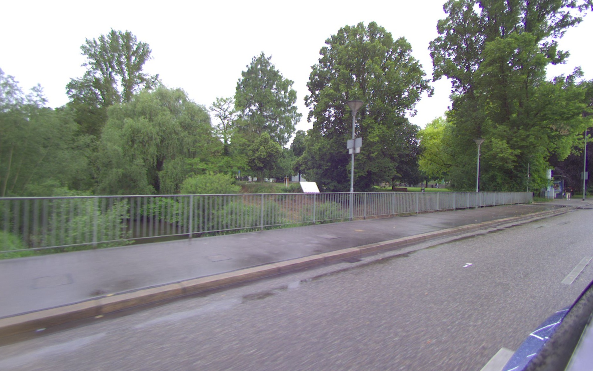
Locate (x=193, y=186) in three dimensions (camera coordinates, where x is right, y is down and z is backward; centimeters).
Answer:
(-1060, 13, -3159)

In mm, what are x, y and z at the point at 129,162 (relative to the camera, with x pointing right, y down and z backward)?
(-25169, -3386, -46066)

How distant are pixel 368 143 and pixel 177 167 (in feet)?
99.0

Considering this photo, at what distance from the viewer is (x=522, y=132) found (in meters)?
25.2

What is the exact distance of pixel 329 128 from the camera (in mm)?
36405

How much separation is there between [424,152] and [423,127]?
4852 millimetres

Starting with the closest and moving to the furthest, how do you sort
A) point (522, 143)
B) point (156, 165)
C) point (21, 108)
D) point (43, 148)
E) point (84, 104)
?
point (522, 143) < point (21, 108) < point (43, 148) < point (156, 165) < point (84, 104)

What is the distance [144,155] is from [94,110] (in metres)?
31.2

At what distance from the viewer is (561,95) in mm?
24302

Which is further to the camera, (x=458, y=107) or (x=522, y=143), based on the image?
(x=458, y=107)

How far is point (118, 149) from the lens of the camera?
135 feet

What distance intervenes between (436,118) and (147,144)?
4805cm

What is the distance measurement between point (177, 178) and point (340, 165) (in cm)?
2605

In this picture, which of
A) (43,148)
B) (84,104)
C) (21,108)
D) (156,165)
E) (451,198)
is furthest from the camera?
(84,104)

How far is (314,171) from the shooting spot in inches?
1545

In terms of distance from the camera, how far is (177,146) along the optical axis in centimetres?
5080

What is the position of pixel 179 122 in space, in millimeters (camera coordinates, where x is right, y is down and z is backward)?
(-19794, -10239, -51659)

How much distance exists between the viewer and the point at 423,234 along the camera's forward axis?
8687 mm

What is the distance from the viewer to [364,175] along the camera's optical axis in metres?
39.6

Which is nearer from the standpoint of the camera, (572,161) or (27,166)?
(27,166)

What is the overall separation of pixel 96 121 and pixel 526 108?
8302 centimetres

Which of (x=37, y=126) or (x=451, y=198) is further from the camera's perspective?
(x=37, y=126)

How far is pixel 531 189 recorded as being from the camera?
95.9 feet
